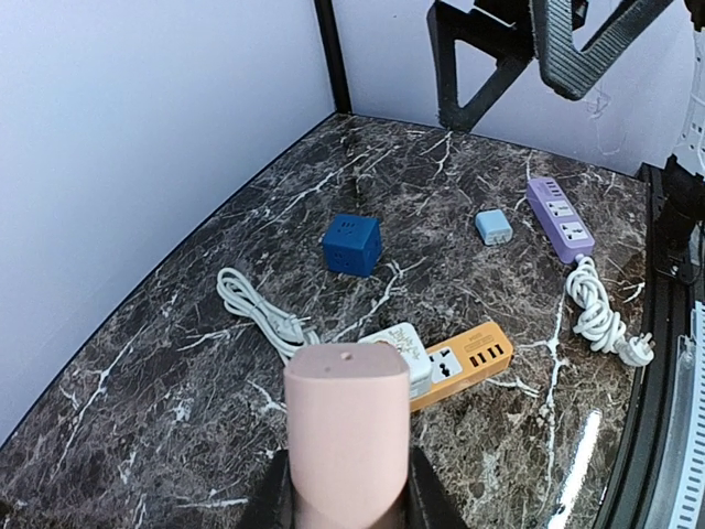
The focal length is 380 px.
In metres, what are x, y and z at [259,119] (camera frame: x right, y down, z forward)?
(-0.173, -0.302, 0.728)

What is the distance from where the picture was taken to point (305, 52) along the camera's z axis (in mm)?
764

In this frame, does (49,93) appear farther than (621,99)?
No

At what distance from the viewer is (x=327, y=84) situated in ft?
2.830

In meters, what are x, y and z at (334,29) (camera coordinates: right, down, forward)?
(-0.021, -0.558, 0.773)

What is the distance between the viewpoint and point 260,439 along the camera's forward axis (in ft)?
1.236

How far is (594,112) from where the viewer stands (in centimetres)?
58.1

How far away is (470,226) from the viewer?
53.8 centimetres

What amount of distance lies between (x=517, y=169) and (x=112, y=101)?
2.243 ft

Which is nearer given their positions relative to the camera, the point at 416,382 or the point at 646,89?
the point at 416,382

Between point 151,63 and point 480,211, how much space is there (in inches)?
22.75

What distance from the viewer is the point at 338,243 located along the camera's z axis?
0.476m

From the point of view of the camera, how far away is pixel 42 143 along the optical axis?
394 millimetres

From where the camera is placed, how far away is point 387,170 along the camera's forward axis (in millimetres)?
671

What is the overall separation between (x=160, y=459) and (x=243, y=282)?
0.251 meters

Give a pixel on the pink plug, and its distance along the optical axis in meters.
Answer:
(347, 424), 0.070 meters

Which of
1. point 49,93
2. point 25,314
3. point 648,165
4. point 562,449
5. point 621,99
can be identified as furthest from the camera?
point 648,165

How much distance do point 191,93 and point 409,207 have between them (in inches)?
16.71
